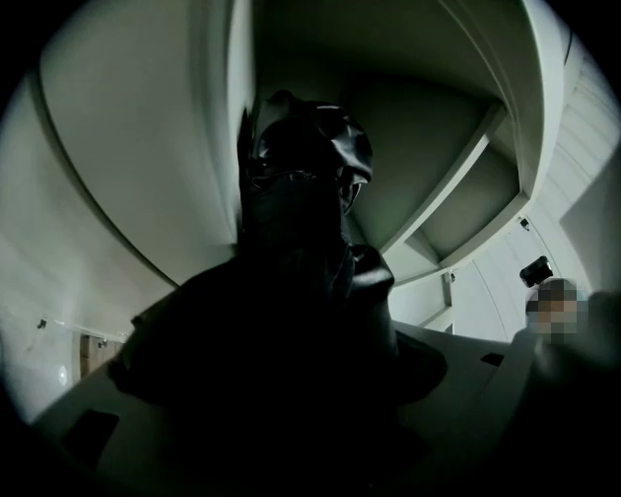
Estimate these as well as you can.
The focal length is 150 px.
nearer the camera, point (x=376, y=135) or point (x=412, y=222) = point (x=412, y=222)
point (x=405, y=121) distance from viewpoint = 14.7 centimetres
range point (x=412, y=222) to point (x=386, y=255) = 7.6 centimetres
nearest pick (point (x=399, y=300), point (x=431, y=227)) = point (x=399, y=300)
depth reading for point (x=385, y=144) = 19.1 centimetres
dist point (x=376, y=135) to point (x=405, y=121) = 6.6 centimetres
